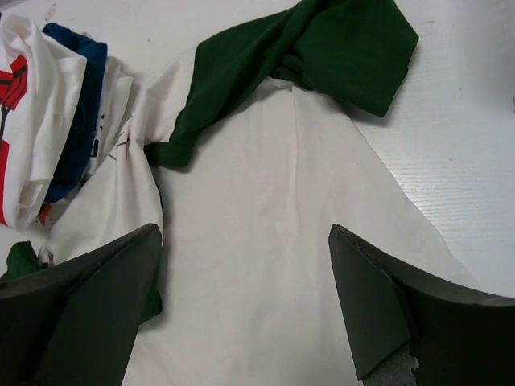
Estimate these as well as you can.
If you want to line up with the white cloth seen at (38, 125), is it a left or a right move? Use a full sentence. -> To reach the white cloth seen at (38, 125), the hand has to go left.
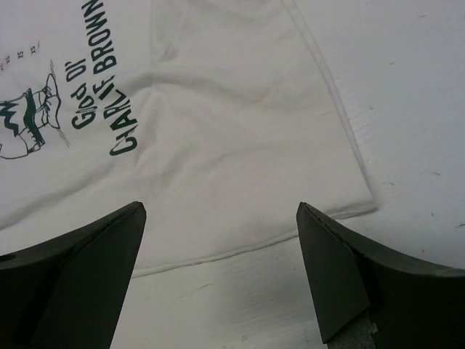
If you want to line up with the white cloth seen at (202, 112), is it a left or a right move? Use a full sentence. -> To reach the white cloth seen at (202, 112), the hand has to go left.
